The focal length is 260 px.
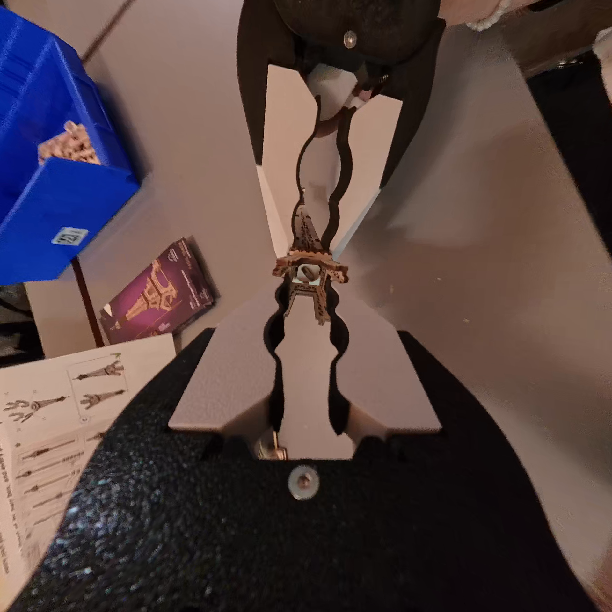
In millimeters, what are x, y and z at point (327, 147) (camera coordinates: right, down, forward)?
(22, -157, 254)

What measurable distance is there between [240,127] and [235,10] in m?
0.125

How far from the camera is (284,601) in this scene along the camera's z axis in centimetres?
3.7

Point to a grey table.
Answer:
[463, 281]

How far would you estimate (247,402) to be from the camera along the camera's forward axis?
6.9 cm

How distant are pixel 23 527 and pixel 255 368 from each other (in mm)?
366

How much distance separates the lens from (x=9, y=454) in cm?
26.2

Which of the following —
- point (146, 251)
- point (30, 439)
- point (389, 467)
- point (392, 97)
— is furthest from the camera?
point (146, 251)

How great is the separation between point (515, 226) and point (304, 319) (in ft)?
0.645

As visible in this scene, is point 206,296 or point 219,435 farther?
point 206,296

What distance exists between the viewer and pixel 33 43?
0.320 m

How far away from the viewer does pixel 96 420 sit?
29.7cm

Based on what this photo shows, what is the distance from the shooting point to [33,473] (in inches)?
10.30

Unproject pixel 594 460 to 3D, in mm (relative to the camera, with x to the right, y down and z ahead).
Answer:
(214, 115, 191)

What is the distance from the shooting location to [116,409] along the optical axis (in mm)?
307

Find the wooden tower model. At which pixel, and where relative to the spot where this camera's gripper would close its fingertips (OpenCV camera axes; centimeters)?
[309,274], offset (0.2, -0.4, -0.2)

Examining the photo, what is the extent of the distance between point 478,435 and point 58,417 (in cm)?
39.0

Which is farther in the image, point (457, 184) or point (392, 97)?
point (457, 184)

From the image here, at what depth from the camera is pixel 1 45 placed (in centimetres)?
31.2
